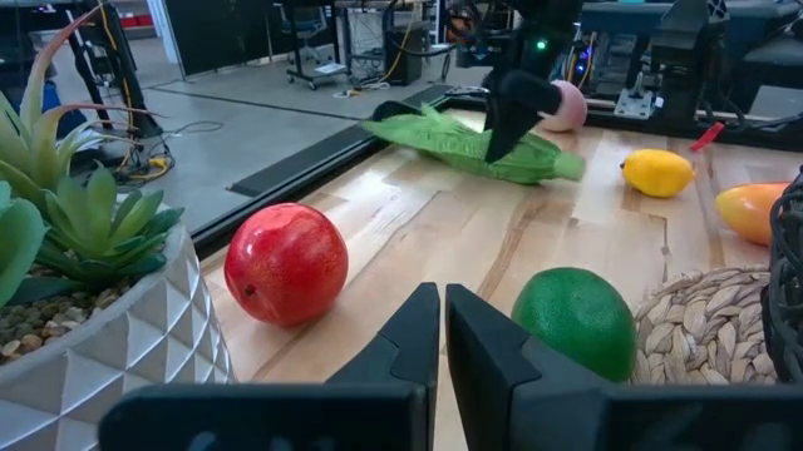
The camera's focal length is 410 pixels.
### Would a person carrying the red apple located at (286, 264) over to the green lime located at (576, 321) have to move it toward the right or the left side of the photo?
(A) right (B) left
A

### Quick one: the red apple located at (286, 264) narrower than 4 cm?
(A) No (B) Yes
A

